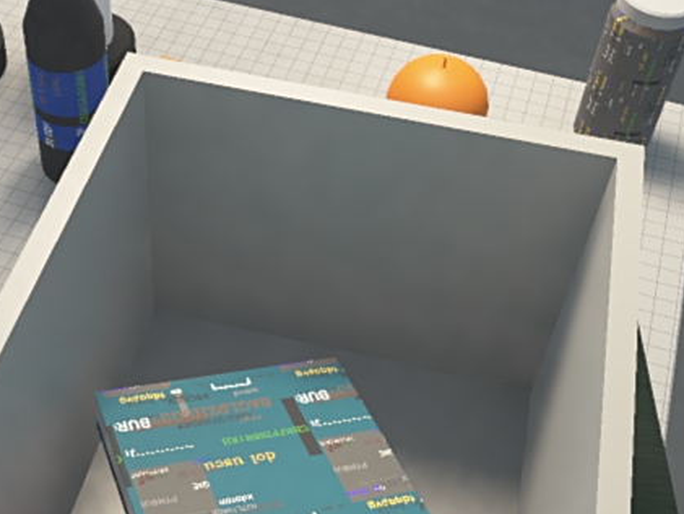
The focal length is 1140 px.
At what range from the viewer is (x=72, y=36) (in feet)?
2.636

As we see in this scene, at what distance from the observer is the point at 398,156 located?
0.673 metres

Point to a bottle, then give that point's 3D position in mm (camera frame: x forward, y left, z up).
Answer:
(62, 38), at (802, 199, 156)

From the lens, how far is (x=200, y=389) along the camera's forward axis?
0.670 m

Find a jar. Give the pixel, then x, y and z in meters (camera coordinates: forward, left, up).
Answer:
[637, 57], at (0.905, -0.224, 0.152)

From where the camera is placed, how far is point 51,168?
89.6cm

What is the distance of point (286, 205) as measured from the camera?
719mm

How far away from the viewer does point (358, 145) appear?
2.208 ft

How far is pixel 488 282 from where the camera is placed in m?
0.734

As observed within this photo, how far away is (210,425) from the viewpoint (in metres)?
0.646

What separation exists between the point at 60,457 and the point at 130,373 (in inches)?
5.27

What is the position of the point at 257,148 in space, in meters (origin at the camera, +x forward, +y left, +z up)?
(0.689, 0.051, 0.065)

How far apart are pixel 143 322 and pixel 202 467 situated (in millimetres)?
202

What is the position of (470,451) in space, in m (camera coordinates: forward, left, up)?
(0.764, -0.084, -0.129)
